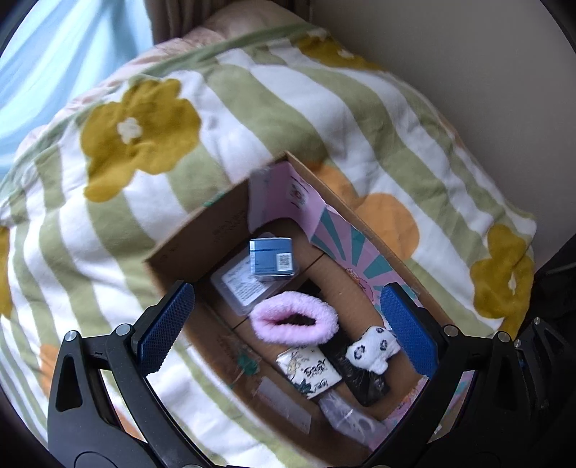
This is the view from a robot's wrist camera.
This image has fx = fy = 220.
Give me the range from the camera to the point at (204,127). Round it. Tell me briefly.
Approximately 29 cm.
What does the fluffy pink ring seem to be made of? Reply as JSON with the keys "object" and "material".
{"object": "fluffy pink ring", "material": "soft, fuzzy fabric"}
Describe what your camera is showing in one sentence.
My gripper is reaching over an open box of small odds and ends that sits on floral, striped bedding beside a plain grey surface.
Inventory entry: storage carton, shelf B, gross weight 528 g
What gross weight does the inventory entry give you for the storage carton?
528 g
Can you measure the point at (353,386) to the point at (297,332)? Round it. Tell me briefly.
11 cm or so.
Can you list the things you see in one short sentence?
I see an open cardboard box holding a fluffy pink ring and other small items, on bedding with flowers and stripes, with my gripper's two blue-padded fingers in front.
